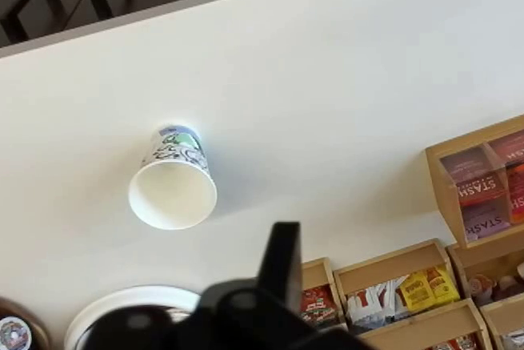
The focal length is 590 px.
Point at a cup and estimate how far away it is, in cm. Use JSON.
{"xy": [173, 191], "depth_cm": 64.8}
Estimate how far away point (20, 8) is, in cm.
73.7
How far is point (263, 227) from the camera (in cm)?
80.4
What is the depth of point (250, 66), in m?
0.673
